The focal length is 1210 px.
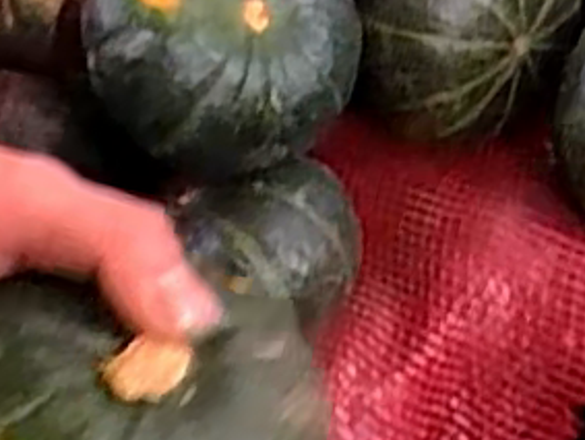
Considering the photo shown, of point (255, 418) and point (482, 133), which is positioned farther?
point (482, 133)

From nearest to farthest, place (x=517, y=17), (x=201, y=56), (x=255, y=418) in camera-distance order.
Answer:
1. (x=255, y=418)
2. (x=201, y=56)
3. (x=517, y=17)

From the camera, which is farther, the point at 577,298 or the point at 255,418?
the point at 577,298

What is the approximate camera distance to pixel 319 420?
0.28 meters

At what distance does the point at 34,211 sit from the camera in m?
0.28

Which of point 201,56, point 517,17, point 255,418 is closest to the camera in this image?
point 255,418

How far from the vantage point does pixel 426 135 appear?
0.48m

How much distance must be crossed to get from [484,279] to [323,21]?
0.364ft

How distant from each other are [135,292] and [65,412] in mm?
32

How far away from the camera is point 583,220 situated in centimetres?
43.5

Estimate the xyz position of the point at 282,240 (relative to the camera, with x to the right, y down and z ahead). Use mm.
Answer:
(-3, 7, 417)

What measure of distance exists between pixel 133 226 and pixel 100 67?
0.485ft

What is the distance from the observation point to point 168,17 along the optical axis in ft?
1.31

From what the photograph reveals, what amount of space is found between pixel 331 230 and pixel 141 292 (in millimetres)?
166

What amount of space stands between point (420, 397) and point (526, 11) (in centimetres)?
14.9

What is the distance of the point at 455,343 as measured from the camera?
1.461 feet

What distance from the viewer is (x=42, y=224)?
0.920ft

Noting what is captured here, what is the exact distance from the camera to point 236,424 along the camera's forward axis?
26.9 cm

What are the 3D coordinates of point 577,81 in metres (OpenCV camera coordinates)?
(0.102, -0.050, 0.430)

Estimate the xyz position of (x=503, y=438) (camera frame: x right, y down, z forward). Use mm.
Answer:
(77, 80, 444)

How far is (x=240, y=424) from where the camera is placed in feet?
0.88

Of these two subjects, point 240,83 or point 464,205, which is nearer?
point 240,83

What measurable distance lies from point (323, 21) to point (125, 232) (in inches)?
7.04
